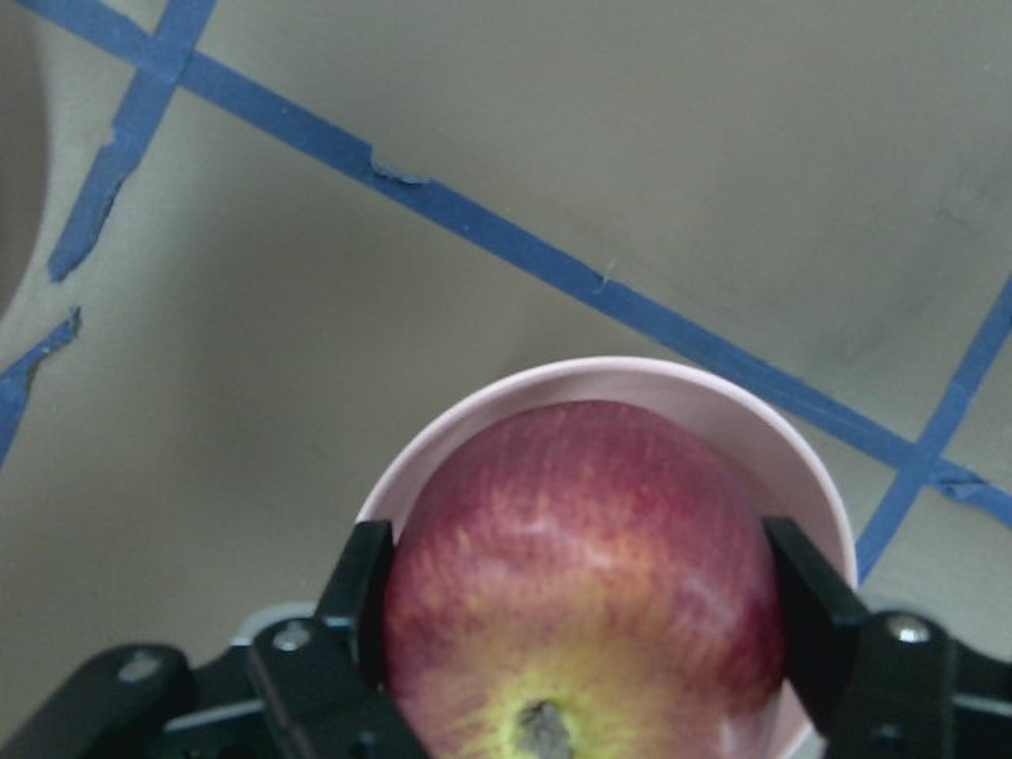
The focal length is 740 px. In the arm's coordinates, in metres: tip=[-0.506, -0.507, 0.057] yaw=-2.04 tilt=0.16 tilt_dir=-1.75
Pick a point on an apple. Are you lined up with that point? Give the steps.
Apple: at (581, 604)
Going straight down, the gripper lands at: (572, 556)
Offset right in the picture ≈ -0.007 m
Offset up in the picture ≈ 0.009 m, ignoring height (the point only appears below the landing spot because of the viewpoint)
Picture right, in the arm's axes = (cos(yaw), sin(yaw)) = (cos(-2.04), sin(-2.04)) = (-0.452, -0.892)
Picture up, in the arm's axes = (-sin(yaw), cos(yaw)) = (0.892, -0.452)
Move = offset right × picture right + offset up × picture up = -0.007 × (-0.452, -0.892) + 0.009 × (0.892, -0.452) = (0.011, 0.002) m
New position = tip + move = (-0.506, -0.507) + (0.011, 0.002) = (-0.495, -0.505) m
Distance to move = √(0.011² + 0.002²) = 0.011 m
Lined up (within 0.02 m)? 0.011 < 0.02, so yes
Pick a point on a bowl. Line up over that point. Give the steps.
Bowl: at (792, 486)
Going straight down, the gripper lands at: (572, 556)
Offset right in the picture ≈ 0.078 m
Offset up in the picture ≈ -0.005 m, ignoring height (the point only appears above the landing spot because of the viewpoint)
Picture right, in the arm's axes = (cos(yaw), sin(yaw)) = (cos(-2.04), sin(-2.04)) = (-0.452, -0.892)
Picture up, in the arm's axes = (-sin(yaw), cos(yaw)) = (0.892, -0.452)
Move = offset right × picture right + offset up × picture up = 0.078 × (-0.452, -0.892) + (-0.005) × (0.892, -0.452) = (-0.040, -0.067) m
New position = tip + move = (-0.506, -0.507) + (-0.040, -0.067) = (-0.546, -0.574) m
Distance to move = √((-0.040)² + (-0.067)²) = 0.078 m
Lined up before the move (within 0.02 m)? 0.078 ≥ 0.02, so no
